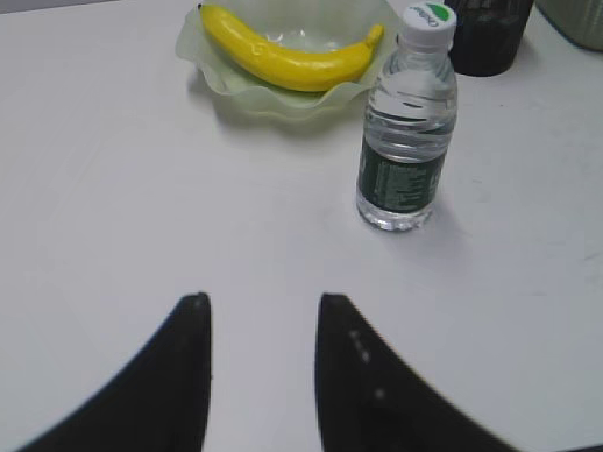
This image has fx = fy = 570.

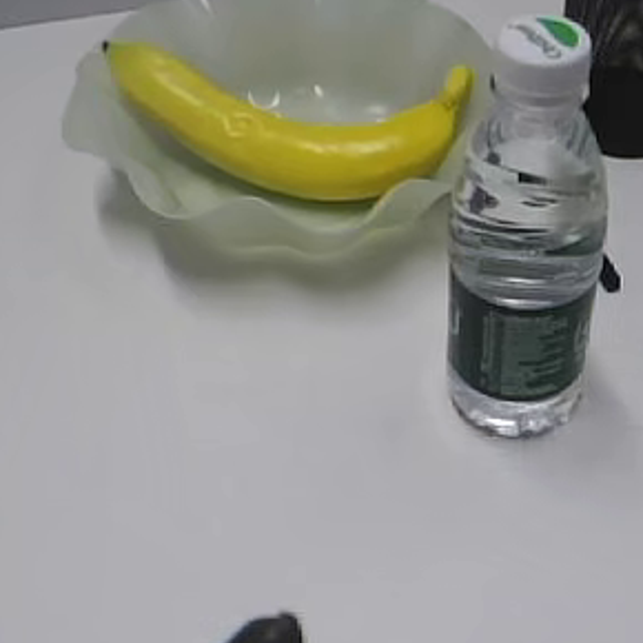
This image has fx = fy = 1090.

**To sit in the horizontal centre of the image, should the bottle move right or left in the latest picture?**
Left.

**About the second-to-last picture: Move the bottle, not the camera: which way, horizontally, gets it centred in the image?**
Left.

